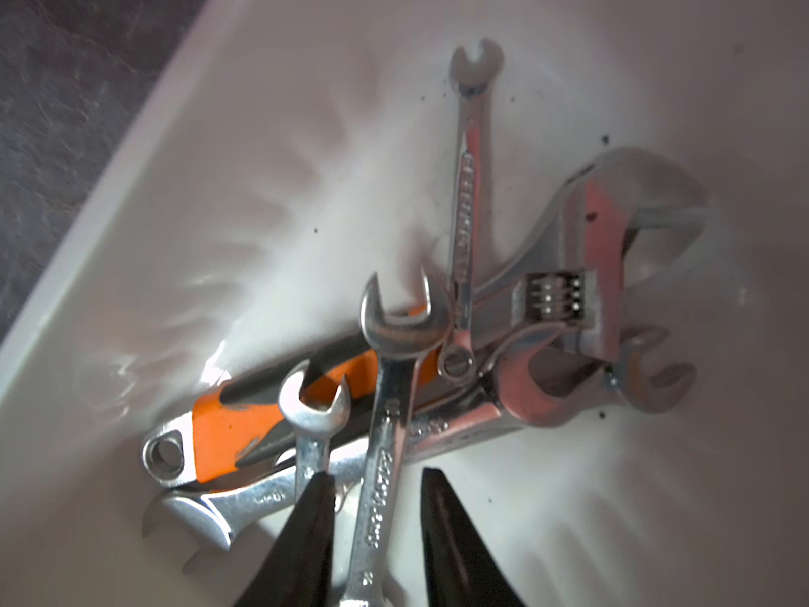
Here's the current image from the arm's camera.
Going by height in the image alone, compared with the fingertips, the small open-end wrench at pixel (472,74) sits higher.
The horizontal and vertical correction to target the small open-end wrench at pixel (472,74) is 3.1 cm right and 10.0 cm up.
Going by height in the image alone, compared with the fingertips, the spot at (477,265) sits higher.
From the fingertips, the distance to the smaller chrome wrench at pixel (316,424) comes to 3.0 cm.
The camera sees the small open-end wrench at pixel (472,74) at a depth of 11.0 cm.
